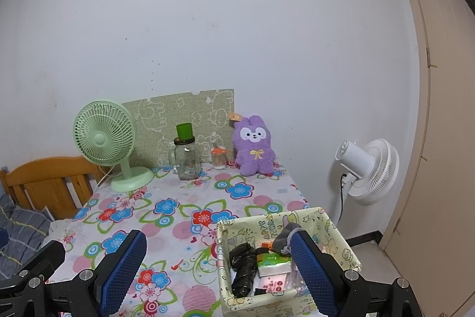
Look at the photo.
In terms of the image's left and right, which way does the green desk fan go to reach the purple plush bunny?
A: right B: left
A
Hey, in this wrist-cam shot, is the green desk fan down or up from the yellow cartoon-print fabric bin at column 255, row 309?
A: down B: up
B
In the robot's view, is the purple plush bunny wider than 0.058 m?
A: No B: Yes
B
